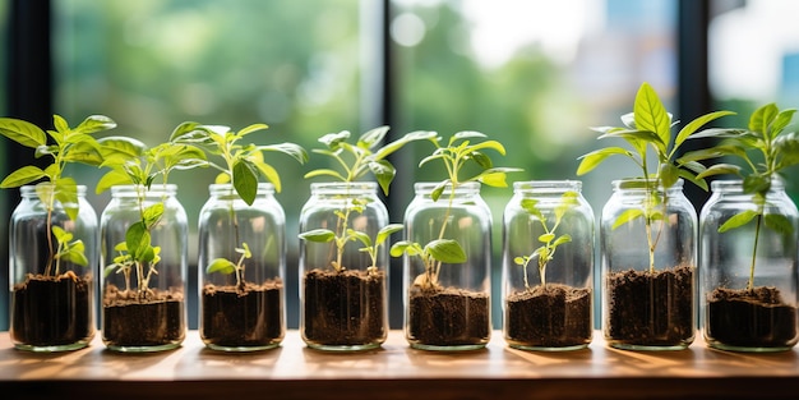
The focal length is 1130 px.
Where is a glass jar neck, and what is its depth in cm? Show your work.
Position in the image: (739, 187)
Edge pixels: (710, 187), (784, 187)
Size in pixels = 784 - 710 = 74 px
True size ~ 6.1 cm
Distance = focal length * true size / size in pixels = 1130 * 6.1 / 74 = 93.1 cm
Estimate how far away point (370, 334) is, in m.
0.918
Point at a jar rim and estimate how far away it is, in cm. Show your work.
Position in the image: (642, 184)
Edge pixels: (613, 184), (683, 184)
Size in pixels = 683 - 613 = 70 px
True size ~ 5.7 cm
Distance = focal length * true size / size in pixels = 1130 * 5.7 / 70 = 92.0 cm
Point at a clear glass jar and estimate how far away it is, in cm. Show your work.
Position in the image: (749, 269)
Edge pixels: (740, 180), (751, 350)
Size in pixels = sqrt((751 - 740)**2 + (350 - 180)**2) = 170 px
True size ~ 13.9 cm
Distance = focal length * true size / size in pixels = 1130 * 13.9 / 170 = 92.4 cm
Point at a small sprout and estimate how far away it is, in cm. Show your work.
Position in the image: (664, 150)
Edge pixels: (650, 270), (654, 90)
Size in pixels = sqrt((654 - 650)**2 + (270 - 90)**2) = 180 px
True size ~ 14.5 cm
Distance = focal length * true size / size in pixels = 1130 * 14.5 / 180 = 91.0 cm
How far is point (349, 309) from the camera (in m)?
0.913
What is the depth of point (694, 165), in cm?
91.2
